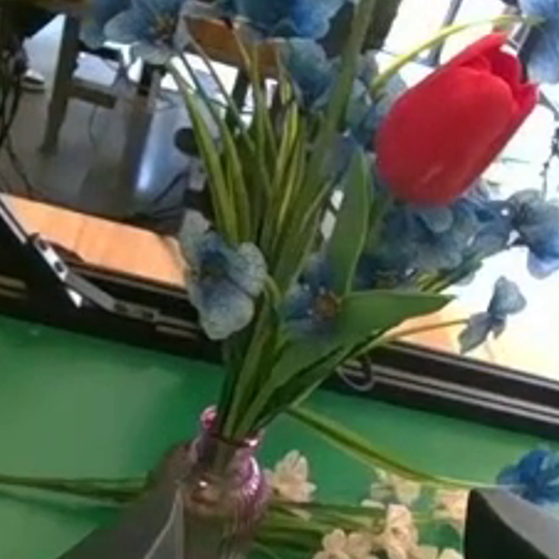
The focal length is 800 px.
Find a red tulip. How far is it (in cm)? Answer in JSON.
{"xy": [458, 112], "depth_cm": 20.8}
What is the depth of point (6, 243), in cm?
56.4
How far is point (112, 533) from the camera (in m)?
0.088
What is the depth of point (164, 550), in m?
0.088
